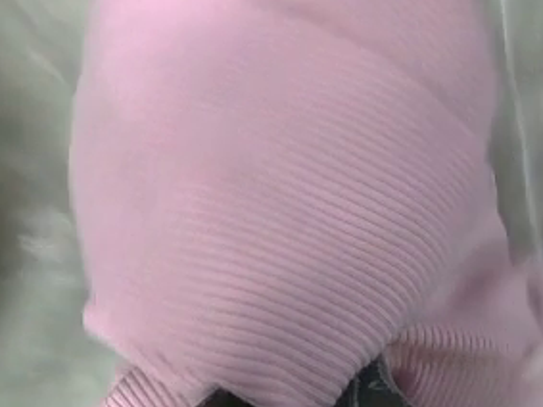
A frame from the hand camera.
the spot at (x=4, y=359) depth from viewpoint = 29.9 cm
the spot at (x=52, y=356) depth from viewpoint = 29.8 cm
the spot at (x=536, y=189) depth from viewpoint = 28.6 cm
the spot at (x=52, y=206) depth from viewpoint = 29.7 cm
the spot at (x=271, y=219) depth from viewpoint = 11.4 cm
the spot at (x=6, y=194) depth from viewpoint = 29.8 cm
